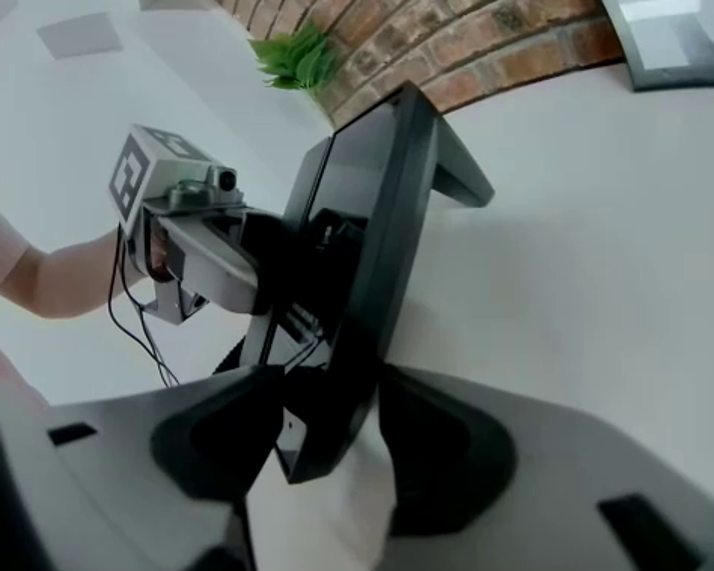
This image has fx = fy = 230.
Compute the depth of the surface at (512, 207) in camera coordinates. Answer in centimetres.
Approx. 20.1 centimetres.
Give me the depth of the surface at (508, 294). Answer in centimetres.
Approx. 18.7 centimetres.
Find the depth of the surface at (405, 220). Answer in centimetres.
Approx. 8.9 centimetres.
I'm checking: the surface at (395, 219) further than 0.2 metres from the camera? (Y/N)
N.
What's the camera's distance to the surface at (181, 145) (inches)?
Approx. 5.2 inches.
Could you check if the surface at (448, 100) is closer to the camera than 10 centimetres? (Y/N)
N.
